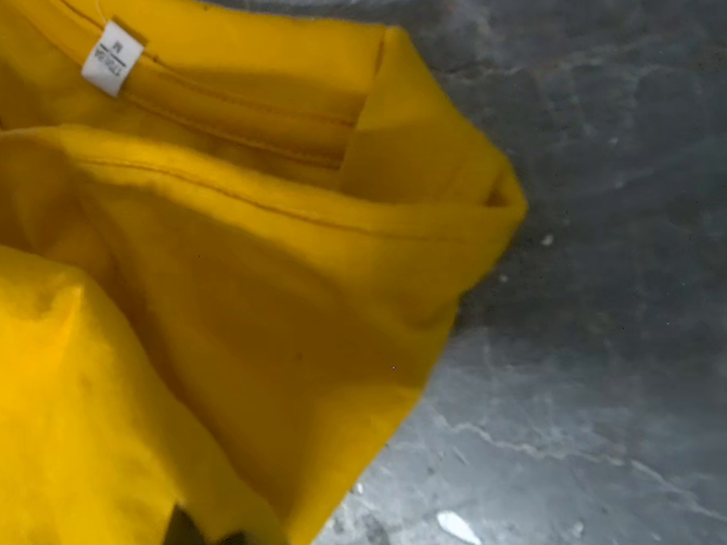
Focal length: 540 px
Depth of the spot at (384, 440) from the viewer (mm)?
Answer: About 125 mm.
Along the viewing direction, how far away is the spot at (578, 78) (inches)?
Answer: About 4.3 in.
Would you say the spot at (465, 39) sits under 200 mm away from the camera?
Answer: Yes.
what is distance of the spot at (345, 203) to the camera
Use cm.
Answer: About 10.9 cm.
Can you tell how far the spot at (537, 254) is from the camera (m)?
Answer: About 0.117 m.
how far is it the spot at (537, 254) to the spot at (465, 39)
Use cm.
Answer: About 4.1 cm.
